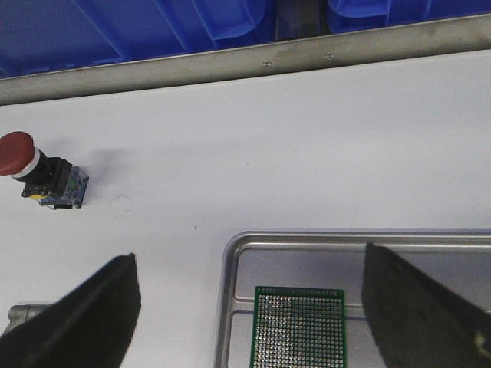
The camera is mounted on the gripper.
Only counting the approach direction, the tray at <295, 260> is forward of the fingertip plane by 5.2 inches.
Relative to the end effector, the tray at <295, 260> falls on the right.
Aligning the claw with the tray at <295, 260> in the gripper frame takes 1.3 inches to the right and 3.2 inches down.
